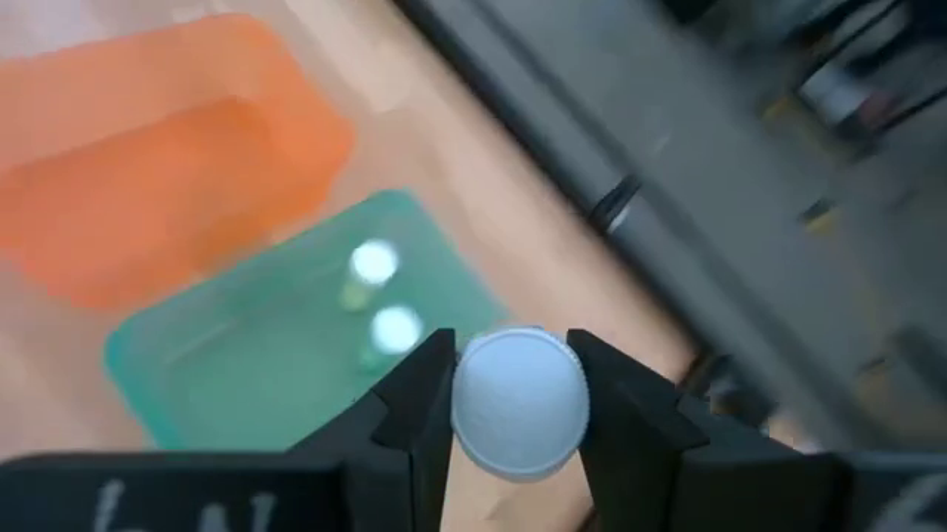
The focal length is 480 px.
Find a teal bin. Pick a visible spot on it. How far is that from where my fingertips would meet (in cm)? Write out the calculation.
Where the fingertips would meet: pixel (517, 348), depth ~ 10.9 cm
Teal bin: pixel (234, 364), depth ~ 28.7 cm
Ahead = object depth - fingertip depth = 28.7 - 10.9 = 17.8 cm
Right of the fingertips ~ -15.2 cm
Down from the fingertips ~ 4.0 cm
Distance = sqrt(ahead**2 + right**2 + down**2) = sqrt(17.8**2 + (-15.2)**2 + 4.0**2) = 23.7 cm
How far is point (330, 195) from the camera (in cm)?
36.0
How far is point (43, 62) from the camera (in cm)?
26.6
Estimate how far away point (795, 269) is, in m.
1.917
